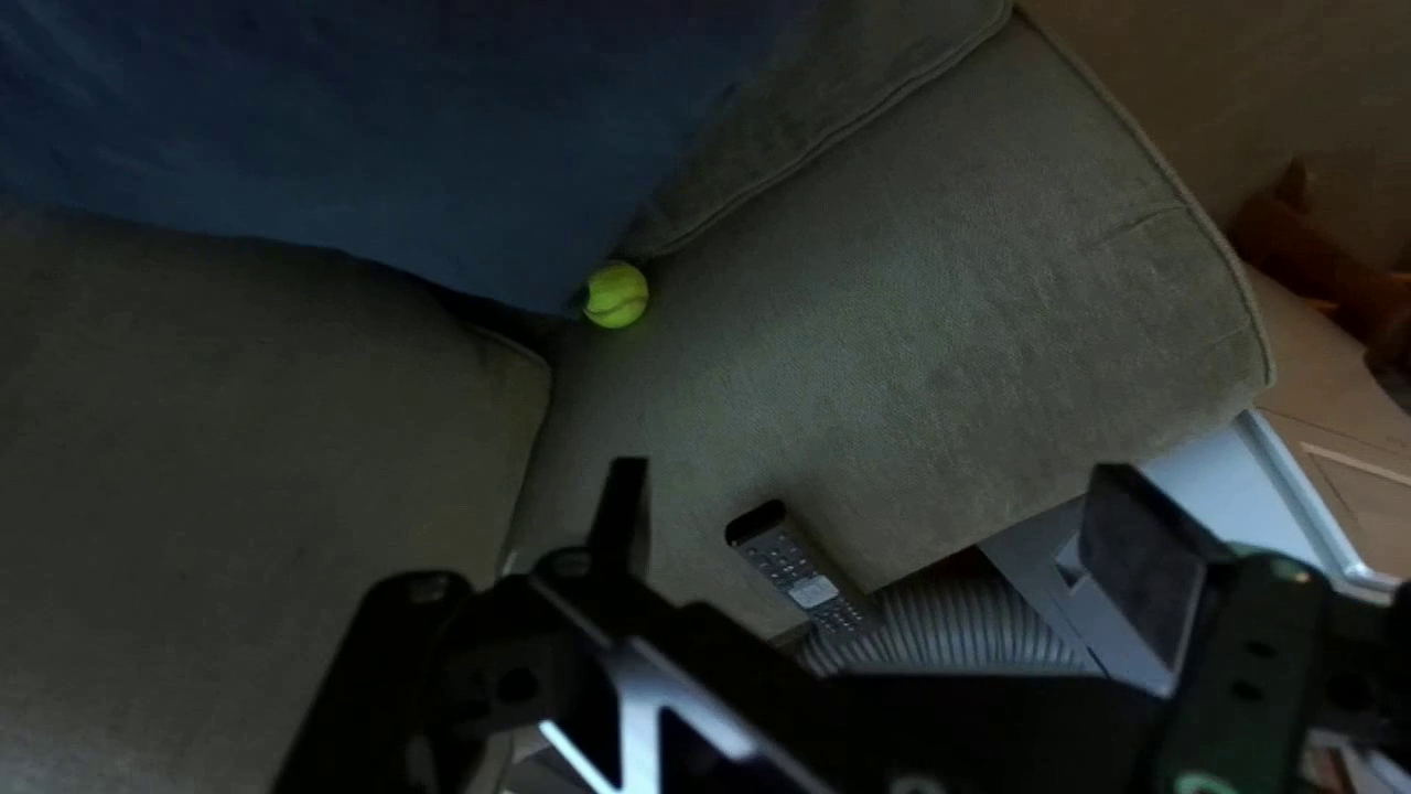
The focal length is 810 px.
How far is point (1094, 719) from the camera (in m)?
0.089
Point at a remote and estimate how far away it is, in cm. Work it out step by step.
Position in the image: (804, 576)
Opposite edges: (782, 595), (824, 552)
Apparent size = sqrt((824 - 782)^2 + (595 - 552)^2) = 60 px
Physical size: about 4.6 cm
Depth = focal length * physical size / apparent size = 810 * 4.6 / 60 = 62.1 cm
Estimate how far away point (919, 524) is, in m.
0.639
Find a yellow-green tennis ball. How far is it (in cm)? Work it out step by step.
Position in the image: (616, 294)
Opposite edges: (610, 329), (625, 261)
Apparent size = sqrt((625 - 610)^2 + (329 - 261)^2) = 70 px
Physical size: about 6.3 cm
Depth = focal length * physical size / apparent size = 810 * 6.3 / 70 = 72.9 cm
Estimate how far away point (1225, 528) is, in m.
0.683
